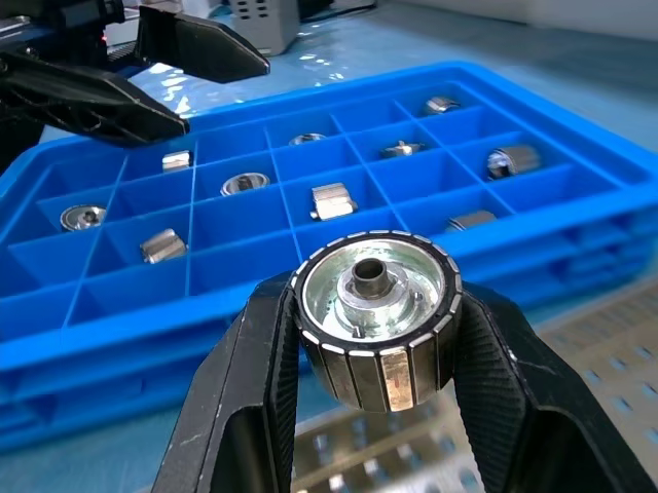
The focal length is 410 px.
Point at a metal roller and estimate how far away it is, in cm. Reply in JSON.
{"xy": [376, 314], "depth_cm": 7.8}
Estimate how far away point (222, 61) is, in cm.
20.0
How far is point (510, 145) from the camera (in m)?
0.265
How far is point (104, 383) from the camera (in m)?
0.160
